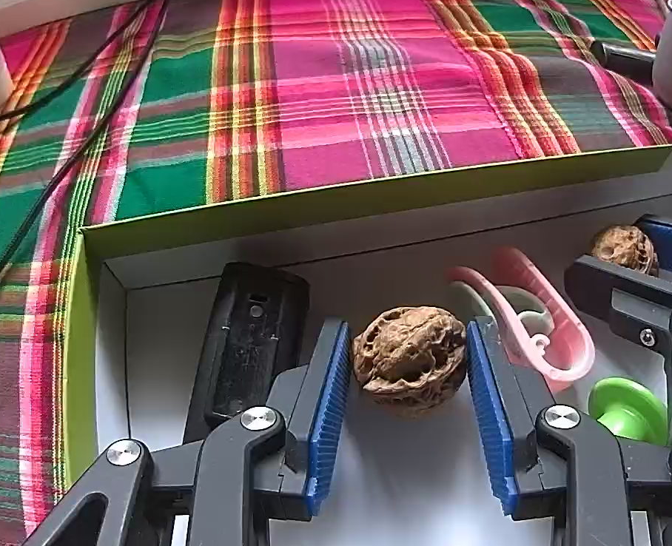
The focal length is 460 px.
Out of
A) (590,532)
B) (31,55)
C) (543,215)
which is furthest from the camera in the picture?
(31,55)

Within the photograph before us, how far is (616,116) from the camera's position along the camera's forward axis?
18.9cm

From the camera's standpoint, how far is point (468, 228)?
14.8 centimetres

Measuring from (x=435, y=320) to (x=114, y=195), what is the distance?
0.130 meters

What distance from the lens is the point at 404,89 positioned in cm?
19.1

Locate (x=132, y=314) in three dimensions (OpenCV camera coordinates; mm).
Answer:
(-66, 15, 138)

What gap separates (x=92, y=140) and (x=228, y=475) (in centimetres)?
16.6

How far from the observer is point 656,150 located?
0.130 meters

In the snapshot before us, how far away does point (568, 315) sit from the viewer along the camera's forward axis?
118 millimetres

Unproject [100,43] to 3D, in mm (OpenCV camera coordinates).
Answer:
(-147, -128, 221)

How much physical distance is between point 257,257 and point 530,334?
0.083 meters

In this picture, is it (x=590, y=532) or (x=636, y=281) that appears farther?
(x=636, y=281)

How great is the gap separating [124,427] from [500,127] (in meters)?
0.182

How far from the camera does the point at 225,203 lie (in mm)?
117

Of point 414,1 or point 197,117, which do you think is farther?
point 414,1

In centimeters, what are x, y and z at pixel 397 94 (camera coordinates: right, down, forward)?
(2.6, -7.9, 19.0)

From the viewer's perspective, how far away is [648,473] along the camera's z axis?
61mm

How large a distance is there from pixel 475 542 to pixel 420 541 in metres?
0.015

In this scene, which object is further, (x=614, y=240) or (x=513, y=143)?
(x=513, y=143)

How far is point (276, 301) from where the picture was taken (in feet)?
0.392

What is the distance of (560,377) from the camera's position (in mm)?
109

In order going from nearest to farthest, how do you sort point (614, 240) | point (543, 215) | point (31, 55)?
point (614, 240) < point (543, 215) < point (31, 55)

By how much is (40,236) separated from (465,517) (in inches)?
6.94
